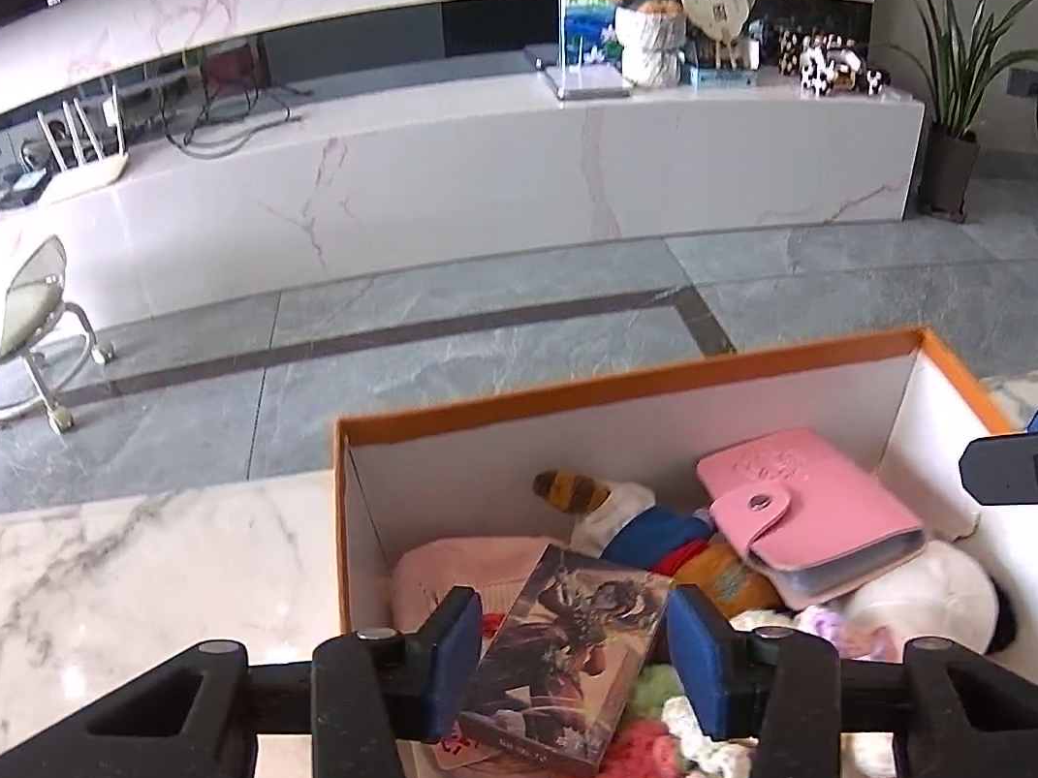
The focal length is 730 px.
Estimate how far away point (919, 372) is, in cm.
35.2
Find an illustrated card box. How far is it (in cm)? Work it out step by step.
Pixel: (551, 687)
Edge pixels: (498, 631), (632, 687)
Size in pixels = √((632 - 498)² + (687 - 631)²) = 145 px
Actual size ≈ 5.5 cm
Distance from the camera = focal length × actual size / size in pixels = 730 × 5.5 / 145 = 27.7 cm
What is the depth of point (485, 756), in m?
0.261
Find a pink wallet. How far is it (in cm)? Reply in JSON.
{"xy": [799, 512], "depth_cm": 30.6}
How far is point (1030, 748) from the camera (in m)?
0.062
